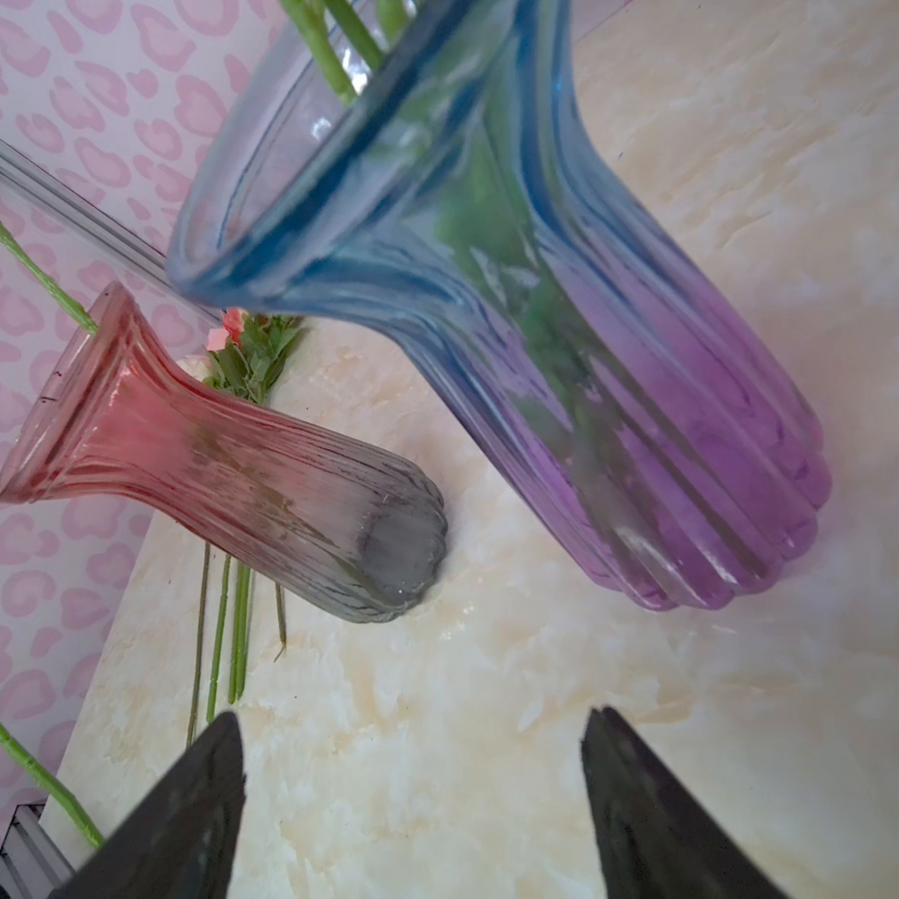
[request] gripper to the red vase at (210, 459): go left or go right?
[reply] left
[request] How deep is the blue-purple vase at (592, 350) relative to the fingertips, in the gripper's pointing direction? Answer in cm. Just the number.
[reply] 5.3
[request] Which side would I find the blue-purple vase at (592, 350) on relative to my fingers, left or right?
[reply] right
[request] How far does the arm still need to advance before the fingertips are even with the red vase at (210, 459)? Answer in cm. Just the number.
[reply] 14.4
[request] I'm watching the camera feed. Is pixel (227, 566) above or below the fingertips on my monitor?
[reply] above
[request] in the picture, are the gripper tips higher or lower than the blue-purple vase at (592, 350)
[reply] lower
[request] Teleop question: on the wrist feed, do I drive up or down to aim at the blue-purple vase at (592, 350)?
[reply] up
